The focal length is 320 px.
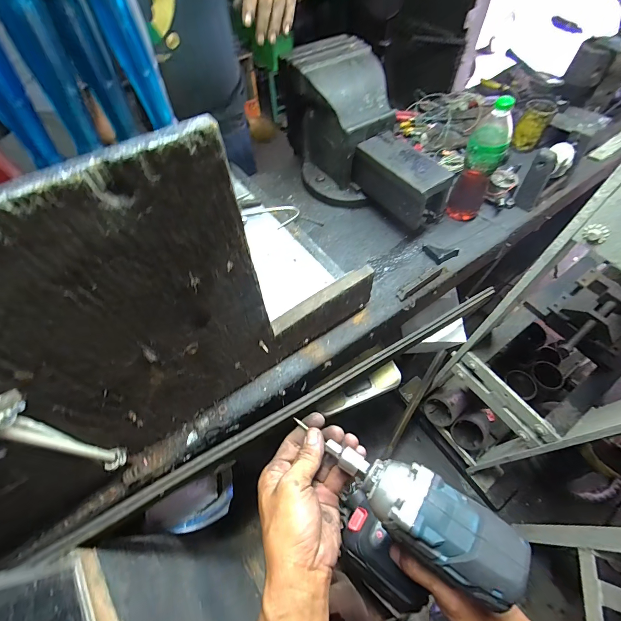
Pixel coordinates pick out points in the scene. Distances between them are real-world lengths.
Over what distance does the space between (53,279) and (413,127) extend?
1.094m

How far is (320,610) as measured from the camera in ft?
0.848

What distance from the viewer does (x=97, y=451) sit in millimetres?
422

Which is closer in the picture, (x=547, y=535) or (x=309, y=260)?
(x=309, y=260)

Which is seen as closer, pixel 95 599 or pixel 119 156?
pixel 119 156

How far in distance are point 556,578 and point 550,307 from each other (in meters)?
1.000

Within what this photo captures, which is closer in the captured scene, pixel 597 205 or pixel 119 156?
pixel 119 156

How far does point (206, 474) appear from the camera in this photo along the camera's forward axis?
2.598 feet

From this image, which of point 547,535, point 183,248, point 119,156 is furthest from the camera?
point 547,535

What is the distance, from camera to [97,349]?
0.322 meters

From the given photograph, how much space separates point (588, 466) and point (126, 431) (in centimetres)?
151.6

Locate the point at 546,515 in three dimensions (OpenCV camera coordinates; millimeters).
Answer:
(908, 789, 1220)

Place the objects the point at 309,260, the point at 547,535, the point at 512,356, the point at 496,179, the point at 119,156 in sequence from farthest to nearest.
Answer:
the point at 512,356
the point at 547,535
the point at 496,179
the point at 309,260
the point at 119,156

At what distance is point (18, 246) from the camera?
0.221 m

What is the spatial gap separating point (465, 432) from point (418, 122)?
1090mm

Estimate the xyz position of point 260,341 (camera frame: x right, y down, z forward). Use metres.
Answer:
(-0.080, 0.049, 0.507)

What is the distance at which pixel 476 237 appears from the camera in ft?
2.559

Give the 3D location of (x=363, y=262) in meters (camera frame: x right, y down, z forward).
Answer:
(0.128, -0.116, 0.760)

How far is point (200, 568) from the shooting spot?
0.777 meters

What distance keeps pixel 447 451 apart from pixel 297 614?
1.225m

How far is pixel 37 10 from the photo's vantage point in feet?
0.630

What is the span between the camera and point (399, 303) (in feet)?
2.234

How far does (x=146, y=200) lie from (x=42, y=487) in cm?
42.5
